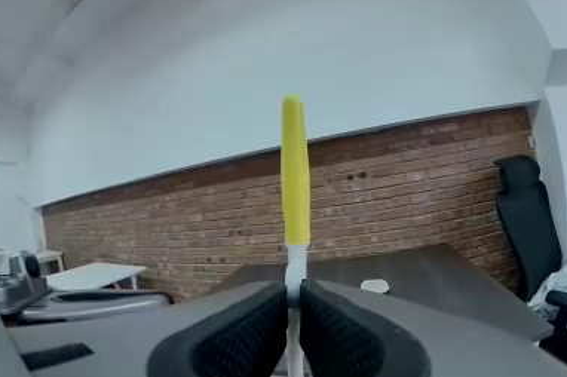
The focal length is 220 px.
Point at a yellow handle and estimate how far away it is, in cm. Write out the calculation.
Position in the image: (294, 164)
Endpoints: (295, 95), (295, 244)
Apparent span = 244 − 95 = 149 px
Physical span ≈ 8.1 cm
Distance from the camera = focal length × physical span ÷ apparent span = 220 × 8.1 ÷ 149 = 12.0 cm
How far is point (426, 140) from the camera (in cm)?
111.0
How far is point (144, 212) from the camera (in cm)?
152.7
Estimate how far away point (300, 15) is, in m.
1.153
